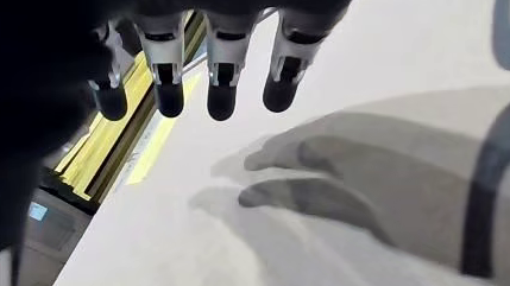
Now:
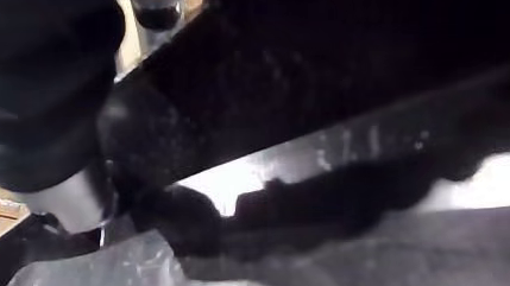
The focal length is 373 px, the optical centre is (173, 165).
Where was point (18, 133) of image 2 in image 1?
on the gripper
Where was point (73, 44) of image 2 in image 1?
on the gripper
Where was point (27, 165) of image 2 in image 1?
on the gripper
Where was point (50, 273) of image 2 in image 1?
out of view
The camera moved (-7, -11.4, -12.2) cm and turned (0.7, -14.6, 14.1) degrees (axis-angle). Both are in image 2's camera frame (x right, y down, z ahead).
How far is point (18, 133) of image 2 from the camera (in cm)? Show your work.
Match in image 1: it moves with the camera, so can't triangulate
Estimated depth ≈ 6.7 cm
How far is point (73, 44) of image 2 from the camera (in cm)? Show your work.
Match in image 1: it moves with the camera, so can't triangulate
Estimated depth ≈ 6.0 cm
